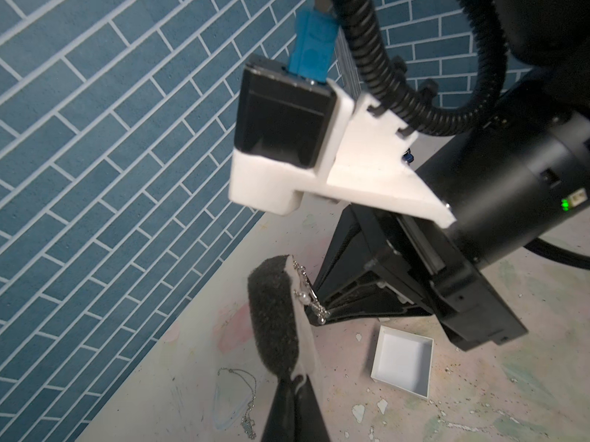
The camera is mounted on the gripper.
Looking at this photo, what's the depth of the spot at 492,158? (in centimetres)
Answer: 10.3 cm
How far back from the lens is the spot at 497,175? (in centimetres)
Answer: 9.9 cm
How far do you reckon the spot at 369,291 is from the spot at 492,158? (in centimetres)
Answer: 7.9 cm
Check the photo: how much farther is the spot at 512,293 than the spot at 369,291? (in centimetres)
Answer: 21.5 cm
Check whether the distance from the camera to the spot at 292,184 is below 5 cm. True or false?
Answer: false
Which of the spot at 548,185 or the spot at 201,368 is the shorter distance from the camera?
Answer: the spot at 548,185
